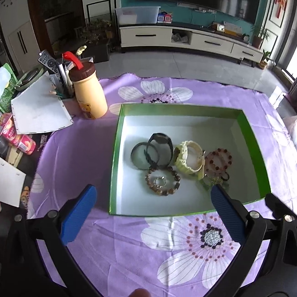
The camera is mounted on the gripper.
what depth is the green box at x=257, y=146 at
219 mm
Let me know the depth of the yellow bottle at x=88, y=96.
282 mm
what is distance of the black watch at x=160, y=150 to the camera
297 mm
